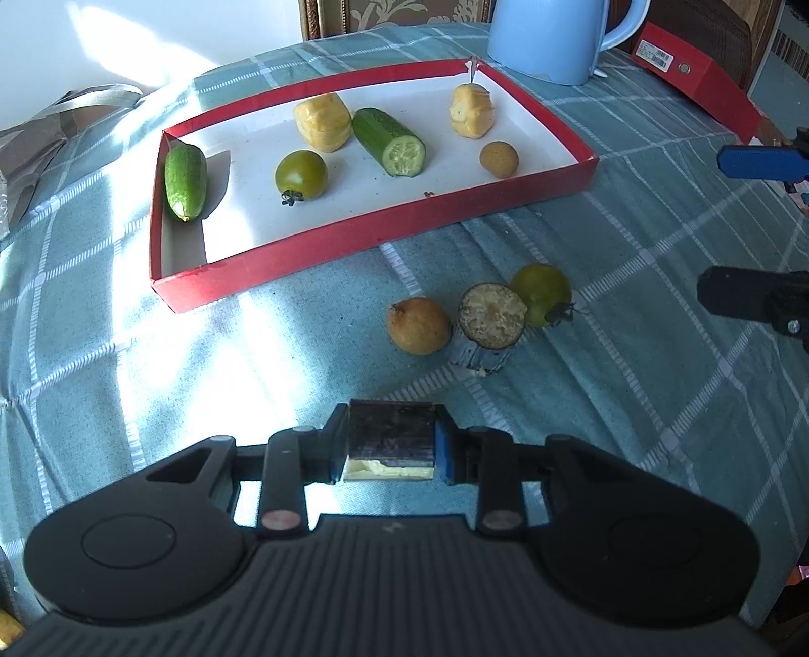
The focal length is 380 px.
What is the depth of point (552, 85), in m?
0.375
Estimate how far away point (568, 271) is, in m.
0.226
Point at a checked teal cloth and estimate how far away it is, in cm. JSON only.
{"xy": [632, 405], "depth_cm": 18.1}
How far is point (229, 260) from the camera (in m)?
0.181
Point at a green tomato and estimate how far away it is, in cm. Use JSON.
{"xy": [542, 293], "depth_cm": 18.3}
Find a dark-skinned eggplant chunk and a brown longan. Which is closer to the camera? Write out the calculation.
Dark-skinned eggplant chunk: pixel (392, 430), depth: about 12.9 cm
Brown longan: pixel (418, 325), depth: about 17.8 cm
Depths: 12.9 < 17.8
Closer to the camera: dark-skinned eggplant chunk
